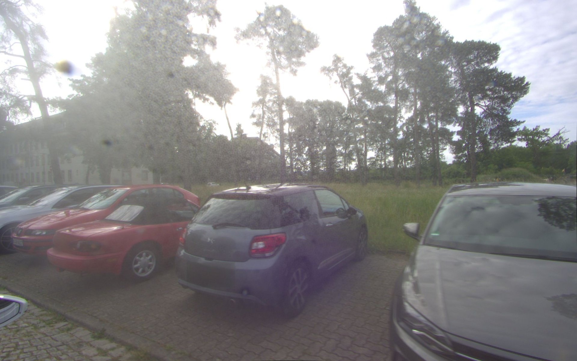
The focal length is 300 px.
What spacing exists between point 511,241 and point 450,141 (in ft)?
159

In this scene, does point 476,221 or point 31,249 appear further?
point 31,249

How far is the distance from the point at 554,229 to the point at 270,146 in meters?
59.5

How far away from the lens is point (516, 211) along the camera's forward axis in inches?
107

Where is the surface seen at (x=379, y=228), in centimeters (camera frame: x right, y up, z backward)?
(211, -96, -692)

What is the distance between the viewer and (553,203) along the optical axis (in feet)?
8.68

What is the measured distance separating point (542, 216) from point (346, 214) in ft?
7.97

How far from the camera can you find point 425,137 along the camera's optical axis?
167ft

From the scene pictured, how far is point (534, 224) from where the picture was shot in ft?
10.3

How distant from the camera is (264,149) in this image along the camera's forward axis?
58730mm

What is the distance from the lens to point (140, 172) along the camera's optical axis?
66.2 m

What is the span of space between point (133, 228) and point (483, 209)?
4825mm

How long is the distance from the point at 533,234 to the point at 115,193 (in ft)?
25.6

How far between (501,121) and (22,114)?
5085 cm

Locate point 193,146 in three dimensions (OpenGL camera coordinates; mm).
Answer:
(-5442, 2168, -16793)

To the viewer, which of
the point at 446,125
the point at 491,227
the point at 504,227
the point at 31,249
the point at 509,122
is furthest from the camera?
the point at 446,125

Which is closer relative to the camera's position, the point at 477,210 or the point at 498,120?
the point at 477,210

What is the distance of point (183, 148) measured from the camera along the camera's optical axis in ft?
58.5

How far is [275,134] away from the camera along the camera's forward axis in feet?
200

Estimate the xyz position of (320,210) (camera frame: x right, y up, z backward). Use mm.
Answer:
(437, -331, -4109)

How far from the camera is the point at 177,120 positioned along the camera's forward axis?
18872 mm

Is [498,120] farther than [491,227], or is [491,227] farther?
[498,120]

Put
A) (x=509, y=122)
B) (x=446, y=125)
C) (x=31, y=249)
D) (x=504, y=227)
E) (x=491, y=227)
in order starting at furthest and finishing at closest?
(x=446, y=125) → (x=509, y=122) → (x=31, y=249) → (x=504, y=227) → (x=491, y=227)
